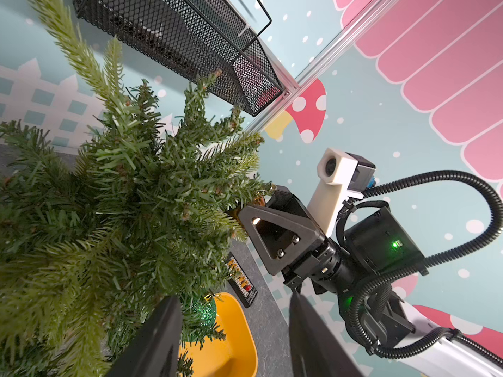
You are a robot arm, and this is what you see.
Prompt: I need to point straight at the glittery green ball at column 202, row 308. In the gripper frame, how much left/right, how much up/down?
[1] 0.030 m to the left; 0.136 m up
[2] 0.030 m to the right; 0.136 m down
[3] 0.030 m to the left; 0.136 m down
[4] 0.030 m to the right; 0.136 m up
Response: [3] 0.030 m to the left; 0.136 m down

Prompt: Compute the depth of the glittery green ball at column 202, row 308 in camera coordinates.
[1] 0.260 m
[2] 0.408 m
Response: [1] 0.260 m

